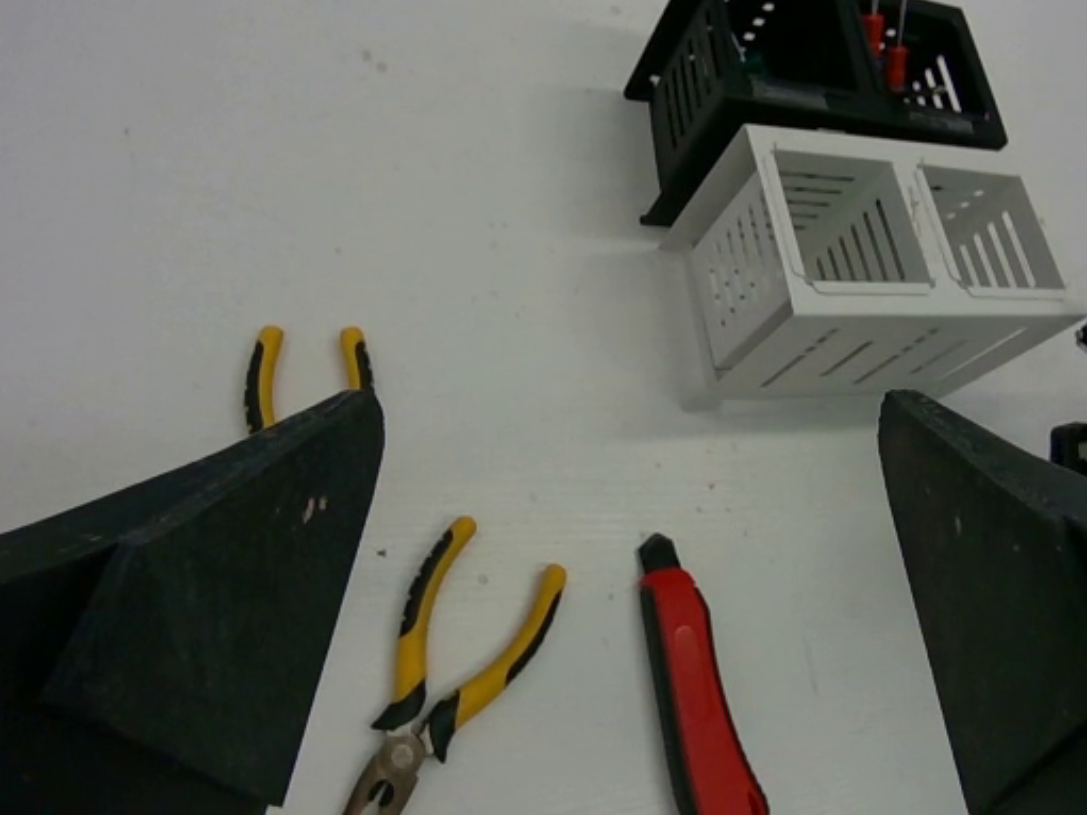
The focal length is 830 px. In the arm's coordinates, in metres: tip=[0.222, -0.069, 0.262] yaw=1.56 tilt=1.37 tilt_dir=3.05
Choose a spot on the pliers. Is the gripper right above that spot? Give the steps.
Pliers: at (388, 782)
Spot straight below the gripper: (439, 608)
Offset right in the picture ≈ -0.014 m
Offset up in the picture ≈ -0.070 m
Picture right, in the arm's axes = (cos(yaw), sin(yaw)) = (cos(1.56), sin(1.56)) = (0.011, 1.000)
Picture up, in the arm's axes = (-sin(yaw), cos(yaw)) = (-1.000, 0.011)
Move = offset right × picture right + offset up × picture up = -0.014 × (0.011, 1.000) + (-0.070) × (-1.000, 0.011) = (0.070, -0.015) m
Goal = tip + move = (0.222, -0.069) + (0.070, -0.015) = (0.292, -0.084) m
Distance to move = √(0.070² + (-0.015)²) = 0.072 m
Lined up (within 0.02 m)? 0.072 ≥ 0.02, so no
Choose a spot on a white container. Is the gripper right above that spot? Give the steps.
White container: at (871, 267)
Spot straight below the gripper: (439, 608)
Offset right in the picture ≈ 0.189 m
Offset up in the picture ≈ 0.165 m
Picture right, in the arm's axes = (cos(yaw), sin(yaw)) = (cos(1.56), sin(1.56)) = (0.011, 1.000)
Picture up, in the arm's axes = (-sin(yaw), cos(yaw)) = (-1.000, 0.011)
Move = offset right × picture right + offset up × picture up = 0.189 × (0.011, 1.000) + 0.165 × (-1.000, 0.011) = (-0.163, 0.191) m
Goal = tip + move = (0.222, -0.069) + (-0.163, 0.191) = (0.059, 0.122) m
Distance to move = √((-0.163)² + 0.191²) = 0.251 m
Lined up (within 0.02 m)? 0.251 ≥ 0.02, so no
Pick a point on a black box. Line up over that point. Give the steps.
Black box: at (756, 43)
Spot straight below the gripper: (439, 608)
Offset right in the picture ≈ 0.141 m
Offset up in the picture ≈ 0.321 m
Picture right, in the arm's axes = (cos(yaw), sin(yaw)) = (cos(1.56), sin(1.56)) = (0.011, 1.000)
Picture up, in the arm's axes = (-sin(yaw), cos(yaw)) = (-1.000, 0.011)
Move = offset right × picture right + offset up × picture up = 0.141 × (0.011, 1.000) + 0.321 × (-1.000, 0.011) = (-0.319, 0.145) m
Goal = tip + move = (0.222, -0.069) + (-0.319, 0.145) = (-0.097, 0.076) m
Distance to move = √((-0.319)² + 0.145²) = 0.350 m
Lined up to begin with (within 0.02 m)? 0.350 ≥ 0.02, so no
